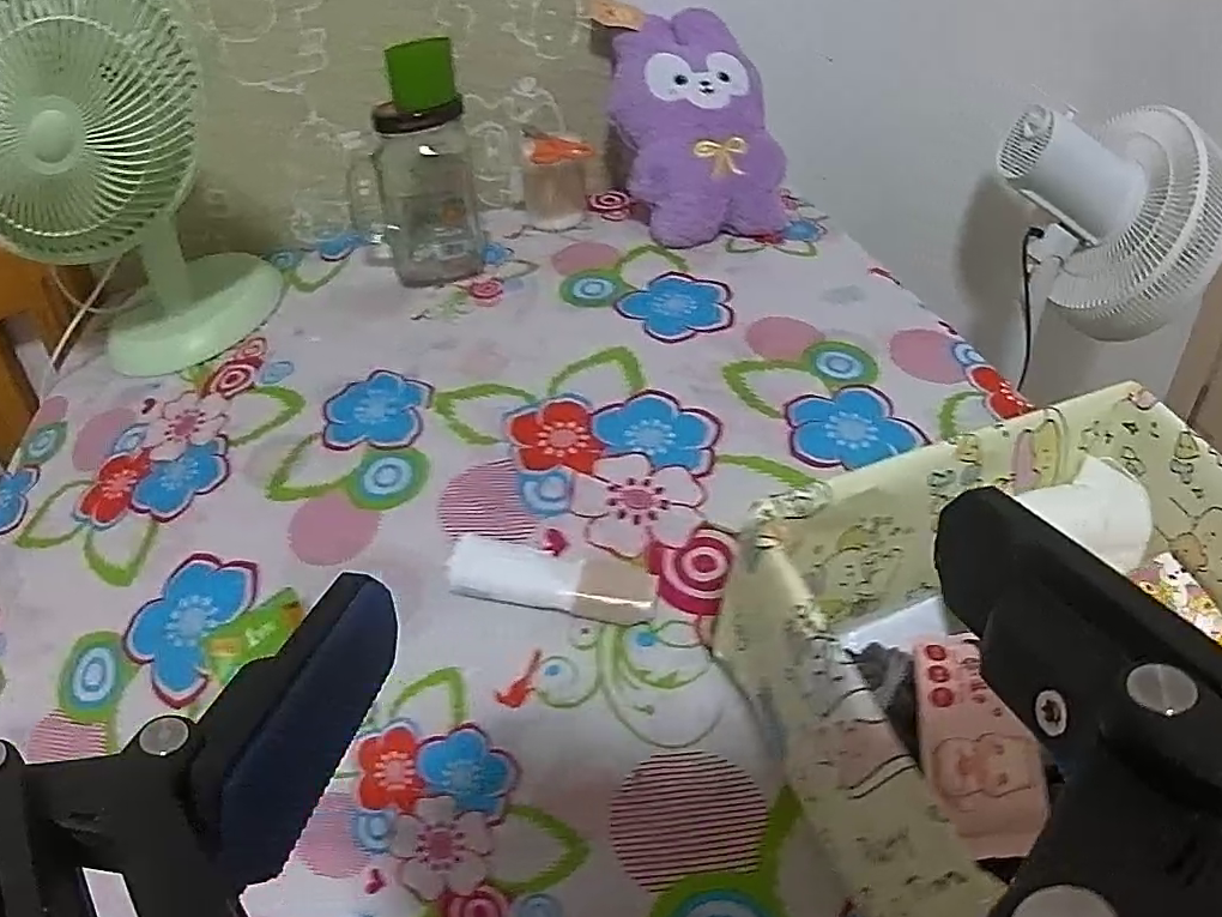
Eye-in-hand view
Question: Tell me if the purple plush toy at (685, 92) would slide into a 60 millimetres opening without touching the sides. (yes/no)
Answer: No.

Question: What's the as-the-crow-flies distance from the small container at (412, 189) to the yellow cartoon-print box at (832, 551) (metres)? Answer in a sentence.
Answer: Taking depth into account, the small container at (412, 189) and the yellow cartoon-print box at (832, 551) are 0.420 metres apart.

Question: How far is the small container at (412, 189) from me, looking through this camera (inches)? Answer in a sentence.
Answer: Along the camera's viewing axis, the small container at (412, 189) is 20.3 inches out.

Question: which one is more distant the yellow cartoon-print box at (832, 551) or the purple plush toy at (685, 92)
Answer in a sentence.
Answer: Of the yellow cartoon-print box at (832, 551) and the purple plush toy at (685, 92), the camera is farther from the purple plush toy.

